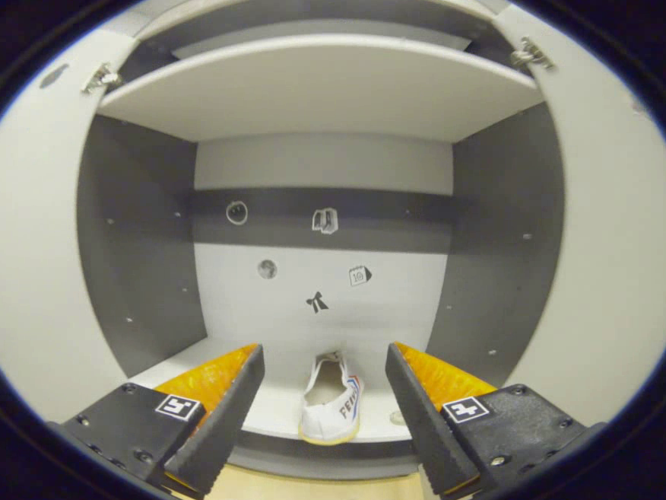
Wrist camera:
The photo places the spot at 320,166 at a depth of 40.3 cm.
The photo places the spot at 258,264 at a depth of 44.4 cm.
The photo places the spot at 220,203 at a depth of 42.2 cm.
